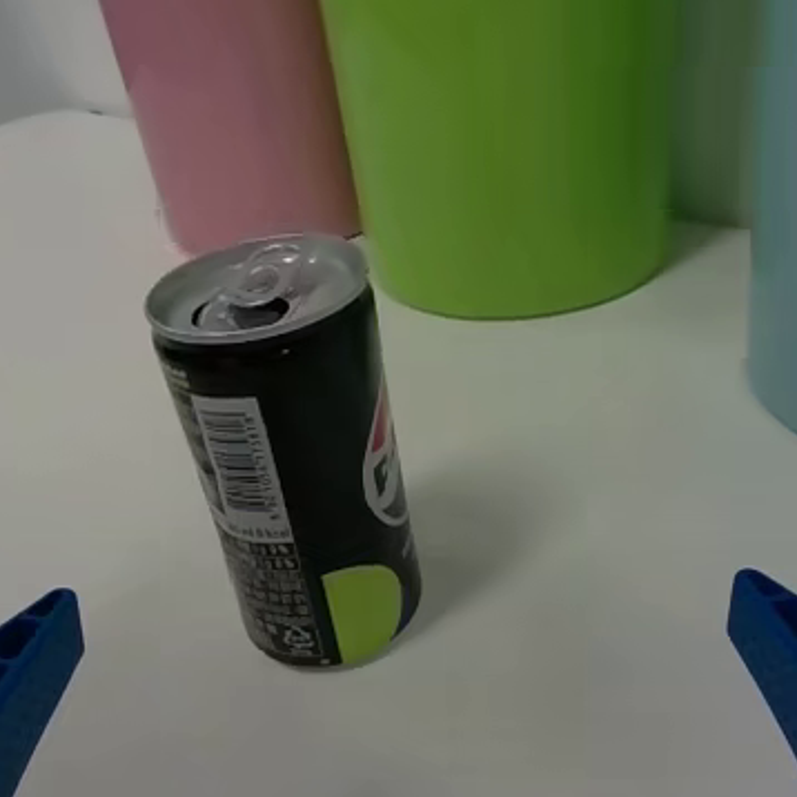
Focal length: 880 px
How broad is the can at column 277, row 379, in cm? It's about 4.6 centimeters across.
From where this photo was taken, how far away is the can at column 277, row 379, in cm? It's about 18.3 centimeters away.
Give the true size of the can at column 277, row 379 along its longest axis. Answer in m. close to 0.111 meters
